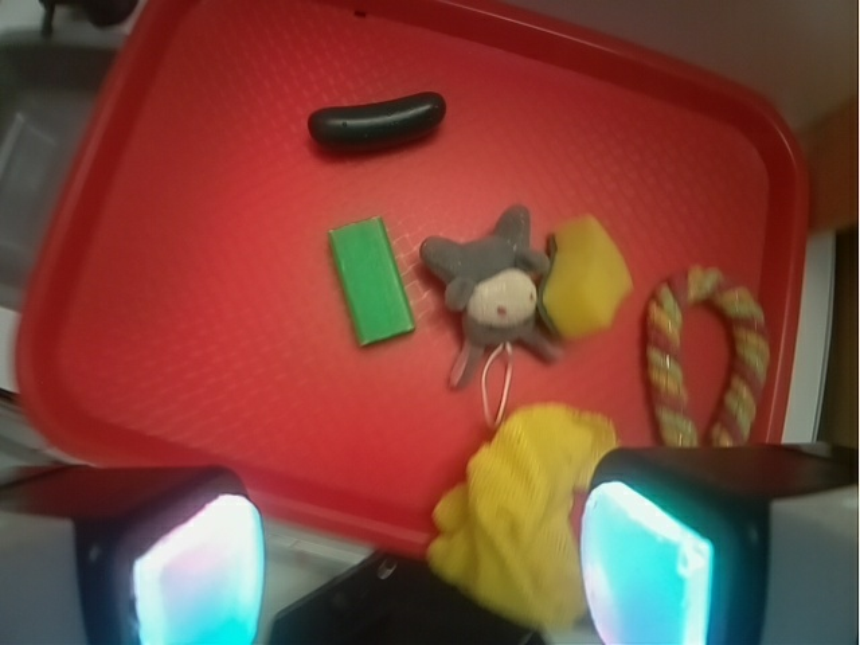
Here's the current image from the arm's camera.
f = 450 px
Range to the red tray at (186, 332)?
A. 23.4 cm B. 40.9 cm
A.
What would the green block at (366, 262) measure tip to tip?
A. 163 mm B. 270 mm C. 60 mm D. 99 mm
C.
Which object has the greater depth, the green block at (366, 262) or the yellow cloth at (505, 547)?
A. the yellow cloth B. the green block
B.
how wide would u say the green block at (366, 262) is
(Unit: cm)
2.8 cm
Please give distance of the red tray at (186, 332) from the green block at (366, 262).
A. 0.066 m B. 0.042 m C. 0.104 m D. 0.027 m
C.
